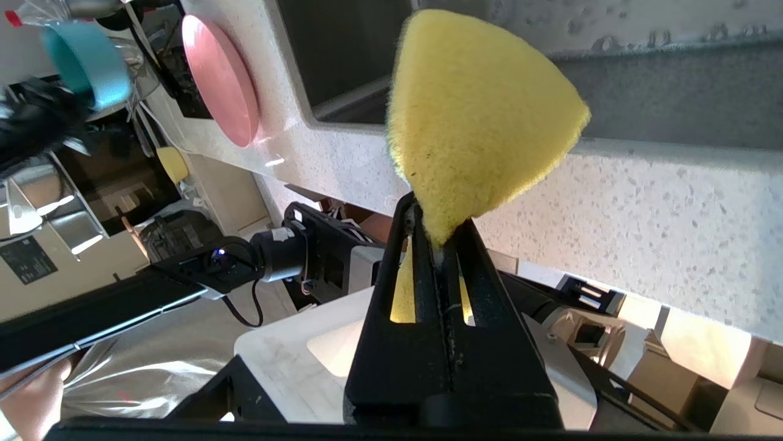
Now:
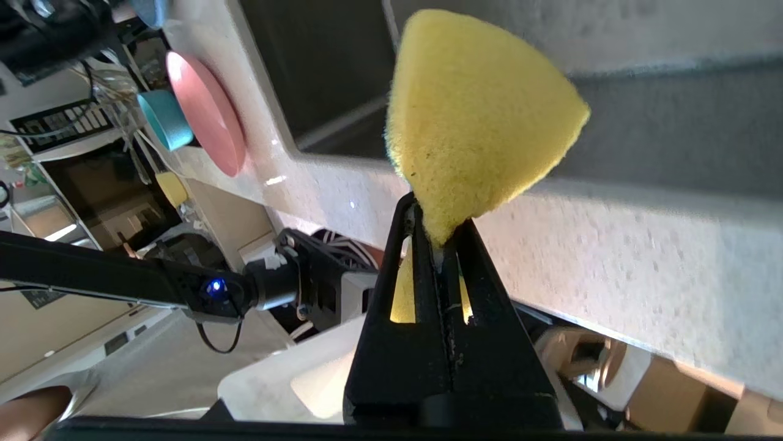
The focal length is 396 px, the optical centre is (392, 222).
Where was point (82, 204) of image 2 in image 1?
[82, 178]
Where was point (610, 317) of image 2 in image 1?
[640, 277]
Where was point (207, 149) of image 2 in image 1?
[217, 120]
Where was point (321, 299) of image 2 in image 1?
[327, 273]
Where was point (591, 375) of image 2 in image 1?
[593, 356]
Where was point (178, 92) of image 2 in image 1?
[190, 59]
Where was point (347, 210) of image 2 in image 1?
[365, 179]
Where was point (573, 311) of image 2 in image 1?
[600, 273]
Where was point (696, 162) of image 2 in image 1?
[738, 122]
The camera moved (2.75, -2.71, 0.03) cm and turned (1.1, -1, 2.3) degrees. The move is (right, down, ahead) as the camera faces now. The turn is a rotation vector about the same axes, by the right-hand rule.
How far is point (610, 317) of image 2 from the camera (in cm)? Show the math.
Match in image 1: (640, 277)
Lens distortion: small
Without the rotation = (640, 277) rotated by (-1.1, 1, -2.3) degrees = (653, 275)
Parallax in x = 653 - 610 = 43 px
Pixels from centre = 653 - 392 = 261 px
Depth = (focal length · move right - pixels from centre · move ahead) / parallax = (396 · 2.75 - 261 · 0.03) / 43 = (1089 - 7.83) / 43 = 1081.17 / 43 = 25.1 cm
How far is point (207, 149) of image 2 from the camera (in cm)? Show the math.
Match in image 1: (217, 120)
Lens distortion: small
Without the rotation = (217, 120) rotated by (-1.1, 1, -2.3) degrees = (222, 136)
Parallax in x = 222 - 207 = 15 px
Pixels from centre = 222 - 392 = -170 px
Depth = (focal length · move right - pixels from centre · move ahead) / parallax = (396 · 2.75 - (-170) · 0.03) / 15 = (1089 - (-5.1)) / 15 = 1094.1 / 15 = 72.9 cm
